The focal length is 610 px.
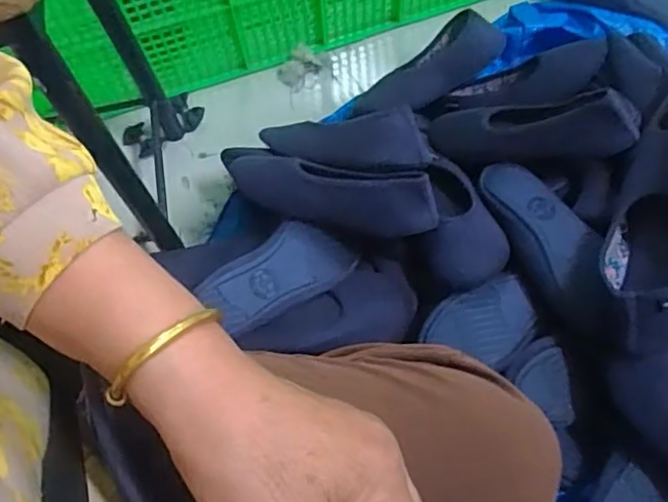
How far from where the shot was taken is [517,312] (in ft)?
2.356

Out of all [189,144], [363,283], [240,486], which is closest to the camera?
[240,486]

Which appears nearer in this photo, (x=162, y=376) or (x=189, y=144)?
(x=162, y=376)

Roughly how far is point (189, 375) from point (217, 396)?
0.013m

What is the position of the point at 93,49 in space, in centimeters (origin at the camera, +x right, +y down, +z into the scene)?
(-36.3, -30.4, 93.2)

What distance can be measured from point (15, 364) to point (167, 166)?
74.5 cm

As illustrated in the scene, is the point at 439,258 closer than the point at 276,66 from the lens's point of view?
Yes

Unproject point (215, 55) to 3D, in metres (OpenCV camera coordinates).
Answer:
(-0.198, -0.327, 1.029)

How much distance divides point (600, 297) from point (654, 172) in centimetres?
15.3

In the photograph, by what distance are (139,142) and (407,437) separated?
80.8cm

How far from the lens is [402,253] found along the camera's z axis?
31.19 inches

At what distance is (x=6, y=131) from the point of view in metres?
0.235

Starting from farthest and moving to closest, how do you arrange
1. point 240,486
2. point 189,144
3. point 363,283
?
point 189,144
point 363,283
point 240,486

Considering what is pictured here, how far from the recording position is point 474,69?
936 millimetres

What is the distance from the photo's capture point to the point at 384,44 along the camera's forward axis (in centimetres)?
111.3

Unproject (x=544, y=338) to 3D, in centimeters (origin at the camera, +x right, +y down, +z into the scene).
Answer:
(24.5, 10.2, 70.7)

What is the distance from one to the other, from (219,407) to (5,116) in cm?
13.8

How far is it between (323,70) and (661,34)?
54.4cm

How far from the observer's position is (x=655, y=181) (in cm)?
67.5

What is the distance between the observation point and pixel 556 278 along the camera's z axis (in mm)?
701

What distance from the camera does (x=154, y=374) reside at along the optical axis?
0.731 ft

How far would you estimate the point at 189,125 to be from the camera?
102.8 centimetres

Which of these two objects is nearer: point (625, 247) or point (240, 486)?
point (240, 486)
